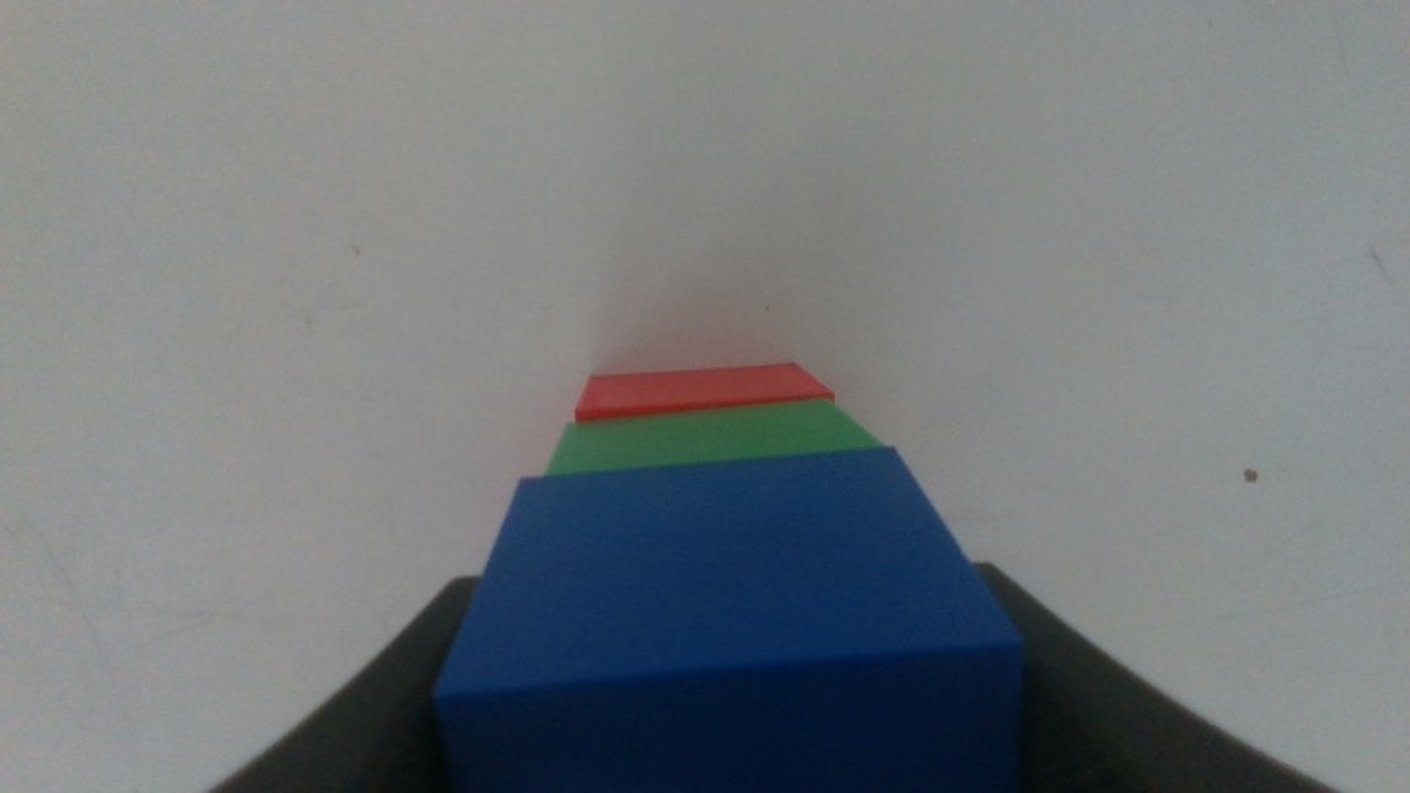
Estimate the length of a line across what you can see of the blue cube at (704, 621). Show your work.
Actual span ≈ 5.5 cm
Edge pixels: (460, 625), (1006, 618)
Apparent span = √((1006 - 460)² + (625 - 618)²) = 546 px
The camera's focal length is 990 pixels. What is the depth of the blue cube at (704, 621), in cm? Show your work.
Distance = focal length × actual span / apparent span = 990 × 5.5 / 546 = 10.0 cm
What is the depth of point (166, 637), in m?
0.242
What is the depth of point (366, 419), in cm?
23.7
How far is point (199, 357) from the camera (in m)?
0.233
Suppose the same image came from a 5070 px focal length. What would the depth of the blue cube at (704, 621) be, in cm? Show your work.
Distance = focal length × actual span / apparent span = 5070 × 5.5 / 546 = 51.1 cm
